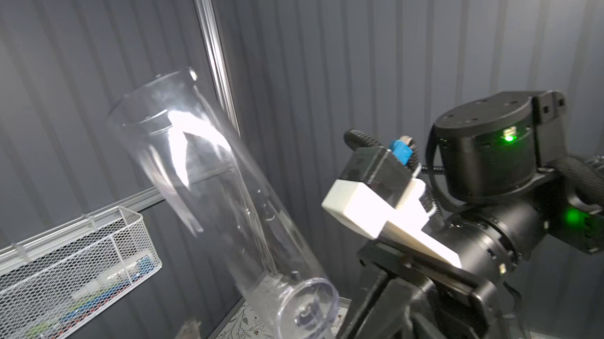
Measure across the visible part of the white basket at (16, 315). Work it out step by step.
True size ≈ 13.3 cm
Edge pixels: (16, 268), (65, 337)
Size in pixels = sqrt((65 - 16)^2 + (337 - 268)^2) = 85 px
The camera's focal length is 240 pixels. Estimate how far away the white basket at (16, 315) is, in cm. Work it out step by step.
Distance = focal length * true size / size in pixels = 240 * 13.3 / 85 = 37.6 cm
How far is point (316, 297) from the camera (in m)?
0.130
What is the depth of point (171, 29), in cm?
61.7
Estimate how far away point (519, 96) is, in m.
0.167
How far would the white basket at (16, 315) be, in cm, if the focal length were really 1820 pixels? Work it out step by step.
Distance = focal length * true size / size in pixels = 1820 * 13.3 / 85 = 284.8 cm
